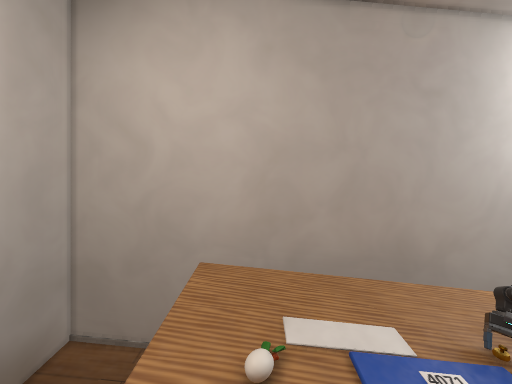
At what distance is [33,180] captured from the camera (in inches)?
46.88

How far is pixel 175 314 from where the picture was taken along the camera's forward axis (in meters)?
0.819

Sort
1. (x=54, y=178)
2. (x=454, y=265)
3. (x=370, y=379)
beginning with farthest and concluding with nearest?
1. (x=454, y=265)
2. (x=54, y=178)
3. (x=370, y=379)

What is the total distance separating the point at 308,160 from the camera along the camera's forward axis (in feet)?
4.541

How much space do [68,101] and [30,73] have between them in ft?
0.774

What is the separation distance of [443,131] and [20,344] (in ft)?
8.644

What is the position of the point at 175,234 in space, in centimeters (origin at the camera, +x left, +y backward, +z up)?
(51.3, -145.4, -27.1)

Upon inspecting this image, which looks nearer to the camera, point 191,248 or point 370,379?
point 370,379

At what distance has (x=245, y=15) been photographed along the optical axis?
1.296m

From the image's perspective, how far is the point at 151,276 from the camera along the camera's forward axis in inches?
58.65

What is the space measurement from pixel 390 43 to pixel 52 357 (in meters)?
2.760

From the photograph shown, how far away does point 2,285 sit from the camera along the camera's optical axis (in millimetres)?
1091

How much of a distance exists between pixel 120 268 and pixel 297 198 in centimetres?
123.3

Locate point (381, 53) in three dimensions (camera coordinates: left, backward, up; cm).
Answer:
(-71.9, -130.6, 79.4)

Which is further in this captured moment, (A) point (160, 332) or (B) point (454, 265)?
(B) point (454, 265)

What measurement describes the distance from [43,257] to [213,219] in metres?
0.968

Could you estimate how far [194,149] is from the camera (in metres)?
1.389

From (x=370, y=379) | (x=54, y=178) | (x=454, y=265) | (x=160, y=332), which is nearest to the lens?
(x=370, y=379)

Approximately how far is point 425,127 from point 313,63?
30.02 inches

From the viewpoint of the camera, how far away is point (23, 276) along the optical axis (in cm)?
118.8

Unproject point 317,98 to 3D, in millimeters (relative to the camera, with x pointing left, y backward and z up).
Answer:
(-362, -1341, 550)

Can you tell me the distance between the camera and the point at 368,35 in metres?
1.296
